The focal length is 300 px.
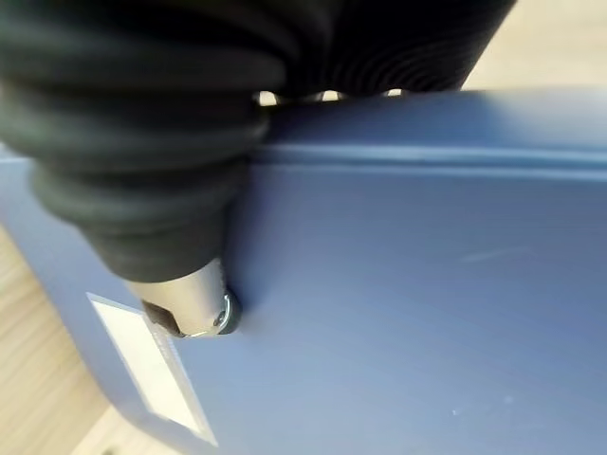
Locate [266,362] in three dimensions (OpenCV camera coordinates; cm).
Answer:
(-0.9, 4.6, 11.5)

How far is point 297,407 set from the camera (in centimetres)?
12.1

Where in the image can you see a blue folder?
[399,283]

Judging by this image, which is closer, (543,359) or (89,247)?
(543,359)

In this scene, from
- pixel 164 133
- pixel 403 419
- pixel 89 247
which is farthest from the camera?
pixel 89 247

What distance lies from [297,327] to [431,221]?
55mm

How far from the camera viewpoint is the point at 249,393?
0.133 metres

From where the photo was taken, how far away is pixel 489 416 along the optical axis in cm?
8.4

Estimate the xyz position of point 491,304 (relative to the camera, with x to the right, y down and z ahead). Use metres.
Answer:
(0.047, 0.014, 0.069)

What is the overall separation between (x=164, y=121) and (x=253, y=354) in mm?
89

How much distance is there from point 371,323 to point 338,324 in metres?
0.010

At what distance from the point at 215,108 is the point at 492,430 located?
0.369 feet

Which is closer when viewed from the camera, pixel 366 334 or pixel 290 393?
pixel 366 334

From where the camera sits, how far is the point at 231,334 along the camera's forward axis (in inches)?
4.40

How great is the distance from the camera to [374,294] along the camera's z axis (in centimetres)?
8.1

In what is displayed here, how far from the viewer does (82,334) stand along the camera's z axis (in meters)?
0.186

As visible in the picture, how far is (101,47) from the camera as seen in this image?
0.044 meters

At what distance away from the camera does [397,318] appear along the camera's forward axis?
0.269 ft
